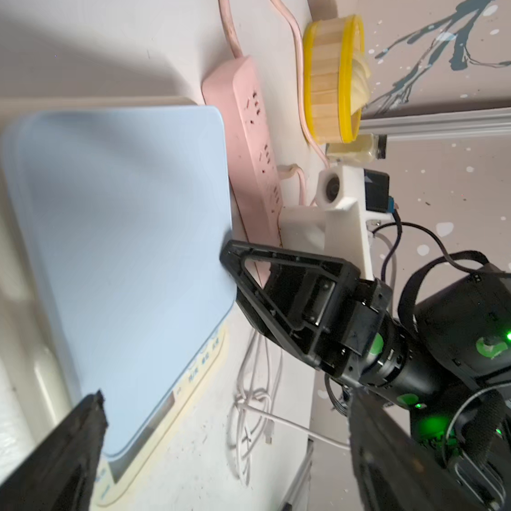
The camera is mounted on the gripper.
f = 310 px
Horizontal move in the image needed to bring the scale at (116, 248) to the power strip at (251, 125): right.
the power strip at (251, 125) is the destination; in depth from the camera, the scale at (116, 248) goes farther
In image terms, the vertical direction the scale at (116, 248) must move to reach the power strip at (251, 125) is up.
